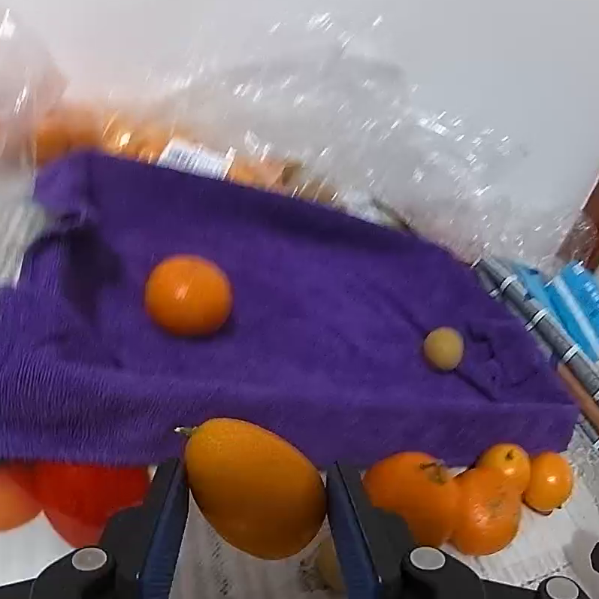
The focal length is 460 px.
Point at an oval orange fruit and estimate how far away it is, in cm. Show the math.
Location: (186, 298)
Edge pixels: (144, 296), (231, 296)
Apparent span = 231 − 144 = 87 px
Actual span ≈ 4.1 cm
Distance from the camera = focal length × actual span ÷ apparent span = 460 × 4.1 ÷ 87 = 21.7 cm
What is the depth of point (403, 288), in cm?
36.7
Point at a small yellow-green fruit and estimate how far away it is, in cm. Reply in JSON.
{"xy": [441, 346], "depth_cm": 27.9}
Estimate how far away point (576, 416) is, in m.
0.265
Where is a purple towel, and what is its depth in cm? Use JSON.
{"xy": [65, 370], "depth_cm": 13.1}
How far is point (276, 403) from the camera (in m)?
0.163
